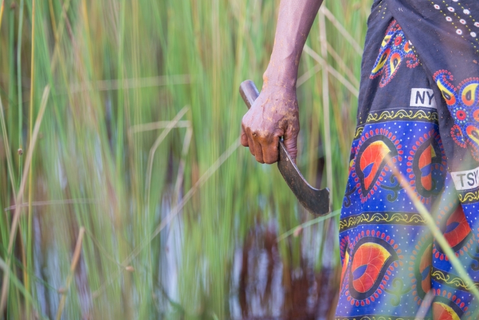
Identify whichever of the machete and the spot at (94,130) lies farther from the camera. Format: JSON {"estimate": "spot at (94,130)"}
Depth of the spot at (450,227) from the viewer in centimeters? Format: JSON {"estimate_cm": 90.7}
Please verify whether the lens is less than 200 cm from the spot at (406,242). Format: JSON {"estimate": true}
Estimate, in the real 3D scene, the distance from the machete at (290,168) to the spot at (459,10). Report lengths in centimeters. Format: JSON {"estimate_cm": 27.3}
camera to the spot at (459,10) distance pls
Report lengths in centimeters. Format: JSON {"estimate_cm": 87.3}
